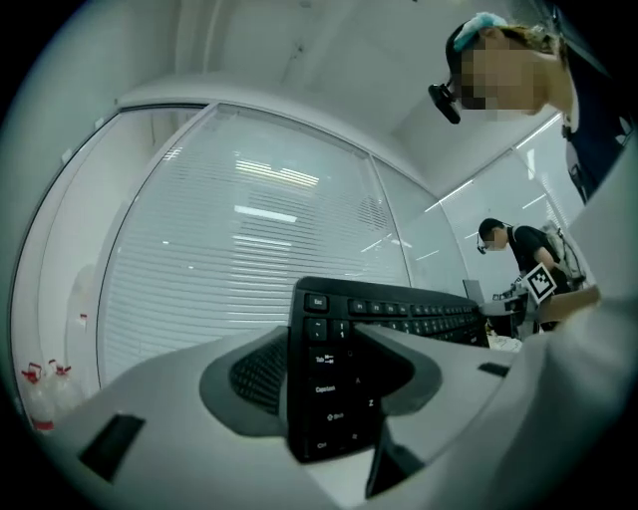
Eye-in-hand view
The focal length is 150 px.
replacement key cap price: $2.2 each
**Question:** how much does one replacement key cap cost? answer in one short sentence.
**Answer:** one replacement key cap costs $2.2.

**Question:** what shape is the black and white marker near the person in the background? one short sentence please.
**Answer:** it's a square, tilted onto a corner.

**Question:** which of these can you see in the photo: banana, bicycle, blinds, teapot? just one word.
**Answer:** blinds

**Question:** What's the camera depth reading for the keyboard @ column 329, row 374?
**Answer:** 0.086 m

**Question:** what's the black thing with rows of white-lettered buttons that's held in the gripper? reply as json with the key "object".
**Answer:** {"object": "keyboard"}

